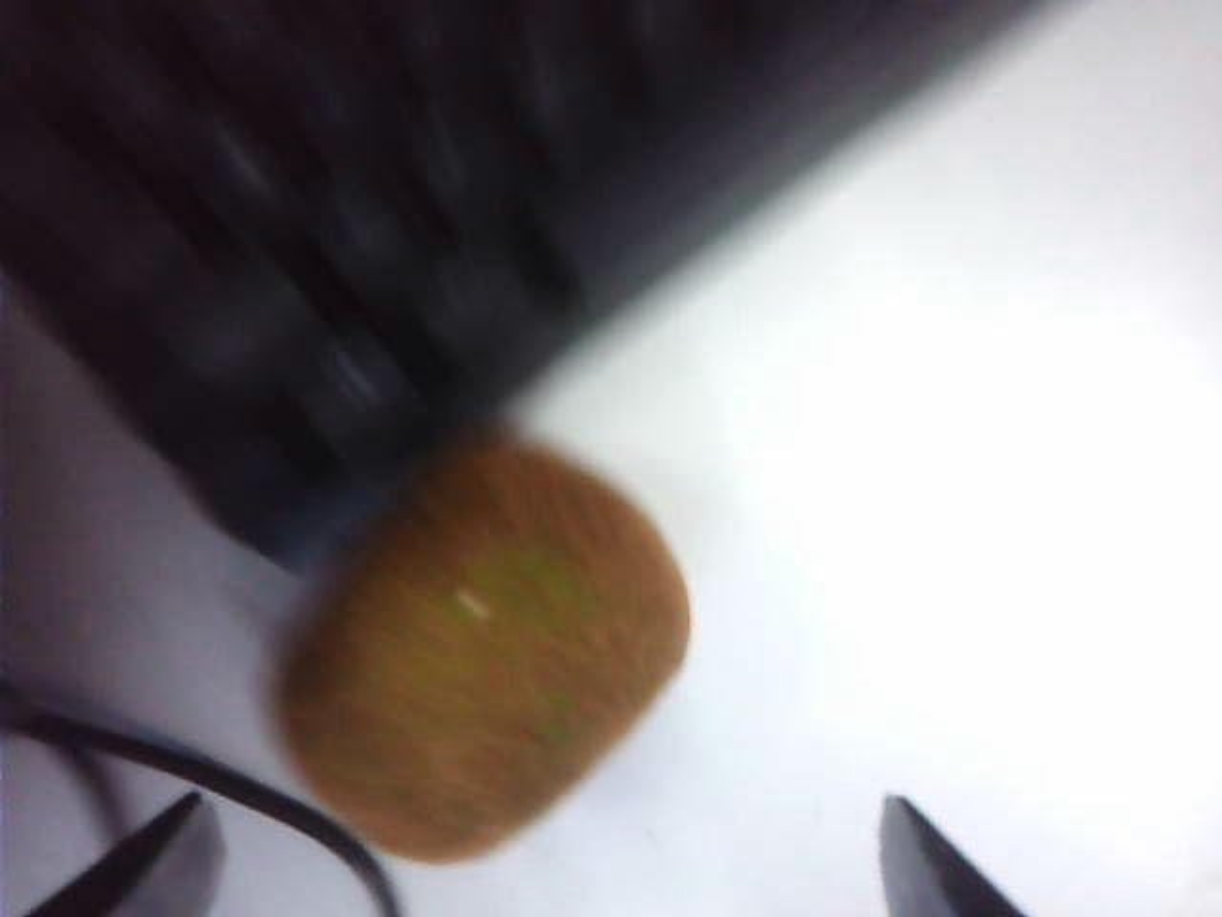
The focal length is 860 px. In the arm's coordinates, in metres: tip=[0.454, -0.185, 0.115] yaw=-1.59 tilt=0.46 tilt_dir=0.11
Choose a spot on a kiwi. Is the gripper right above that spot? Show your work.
Kiwi: pixel (487, 640)
Going straight down, the gripper lands at: (579, 704)
Offset right in the image: about -0.013 m
Offset up in the image: about 0.010 m
Image right, in the arm's axes = (cos(yaw), sin(yaw)) = (cos(-1.59), sin(-1.59)) = (-0.019, -1.000)
Image up, in the arm's axes = (-sin(yaw), cos(yaw)) = (1.000, -0.019)
Move = offset right * image right + offset up * image up = -0.013 * (-0.019, -1.000) + 0.010 * (1.000, -0.019) = (0.010, 0.013) m
New position = tip + move = (0.454, -0.185) + (0.010, 0.013) = (0.464, -0.172) m
Distance to move = sqrt(0.010^2 + 0.013^2) = 0.016 m
Lined up (within 0.02 m)? 0.016 < 0.02, so yes
